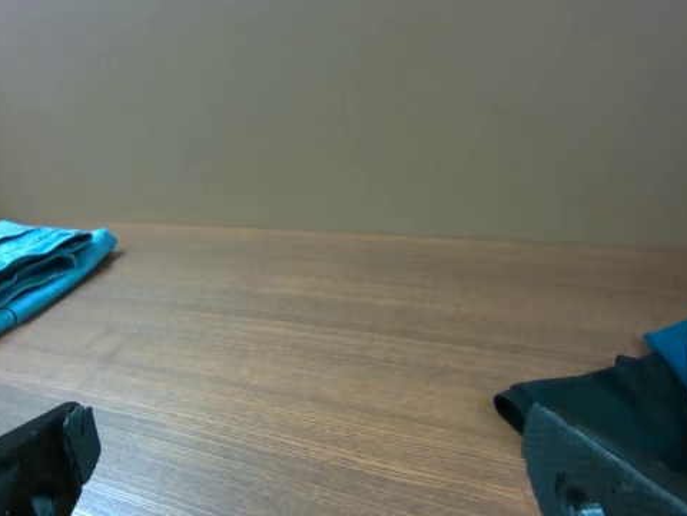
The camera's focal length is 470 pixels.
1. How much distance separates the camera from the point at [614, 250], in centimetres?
54.9 cm
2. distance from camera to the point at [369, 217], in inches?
25.1 in
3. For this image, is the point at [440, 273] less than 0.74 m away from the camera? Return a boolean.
true
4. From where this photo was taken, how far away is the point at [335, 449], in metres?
0.318 m
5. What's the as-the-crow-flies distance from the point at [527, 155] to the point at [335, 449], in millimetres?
396 mm
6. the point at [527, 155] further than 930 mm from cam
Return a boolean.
false
